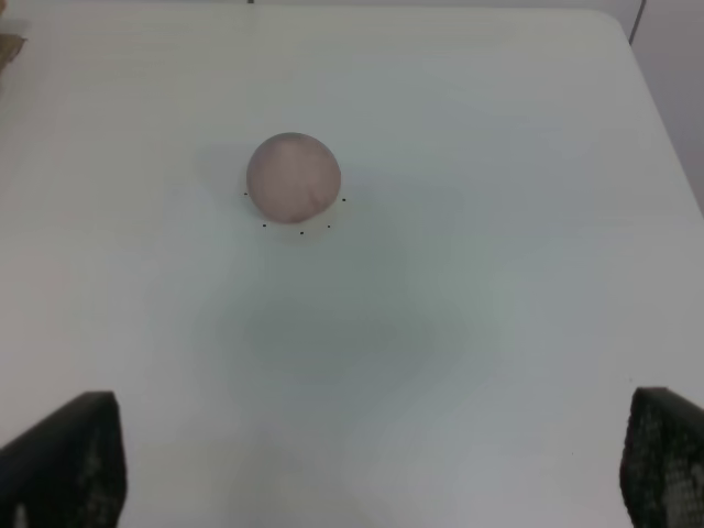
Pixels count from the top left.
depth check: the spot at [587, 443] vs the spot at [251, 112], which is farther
the spot at [251, 112]

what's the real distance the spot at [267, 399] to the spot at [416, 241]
16.6 centimeters

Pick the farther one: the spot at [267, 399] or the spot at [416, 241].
the spot at [416, 241]

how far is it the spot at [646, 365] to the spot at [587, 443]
7.5 centimeters

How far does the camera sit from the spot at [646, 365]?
43.9 centimeters

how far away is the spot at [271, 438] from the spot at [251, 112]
30.3 centimeters

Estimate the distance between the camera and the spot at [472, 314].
45.8 centimeters

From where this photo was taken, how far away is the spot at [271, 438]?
39.4 centimeters

